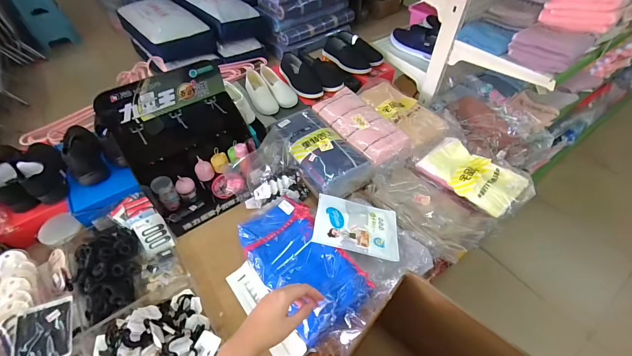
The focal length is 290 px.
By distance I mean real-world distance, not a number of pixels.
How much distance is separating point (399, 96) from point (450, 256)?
687mm

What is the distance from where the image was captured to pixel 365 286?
650 millimetres

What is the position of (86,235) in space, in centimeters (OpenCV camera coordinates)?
(-64.3, 16.2, 81.5)

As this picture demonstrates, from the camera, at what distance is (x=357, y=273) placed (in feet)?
2.231

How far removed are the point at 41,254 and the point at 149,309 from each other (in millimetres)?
413

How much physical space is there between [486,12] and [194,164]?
1.181 m

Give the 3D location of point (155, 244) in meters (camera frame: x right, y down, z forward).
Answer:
(-0.455, 0.188, 0.828)

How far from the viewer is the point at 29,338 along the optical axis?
62.2 centimetres

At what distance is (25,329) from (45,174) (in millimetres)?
403

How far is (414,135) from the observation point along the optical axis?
103.8cm

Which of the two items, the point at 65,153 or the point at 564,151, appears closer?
the point at 65,153

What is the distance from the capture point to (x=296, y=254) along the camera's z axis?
2.455 feet

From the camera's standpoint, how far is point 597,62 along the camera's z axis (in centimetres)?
136.2

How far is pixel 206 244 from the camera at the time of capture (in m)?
0.870

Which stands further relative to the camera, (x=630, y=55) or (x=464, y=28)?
(x=630, y=55)

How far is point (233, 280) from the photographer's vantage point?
0.781m

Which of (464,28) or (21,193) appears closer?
(21,193)

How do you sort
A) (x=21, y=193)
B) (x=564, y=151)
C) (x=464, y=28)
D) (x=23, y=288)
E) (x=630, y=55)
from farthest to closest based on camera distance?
1. (x=564, y=151)
2. (x=630, y=55)
3. (x=464, y=28)
4. (x=21, y=193)
5. (x=23, y=288)

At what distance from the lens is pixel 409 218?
806 mm

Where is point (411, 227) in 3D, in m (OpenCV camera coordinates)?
(0.266, 0.138, 0.816)

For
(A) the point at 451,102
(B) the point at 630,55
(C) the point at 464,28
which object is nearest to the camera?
(C) the point at 464,28

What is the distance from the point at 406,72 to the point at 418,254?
2.862ft

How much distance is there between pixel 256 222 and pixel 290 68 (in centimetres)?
72.4
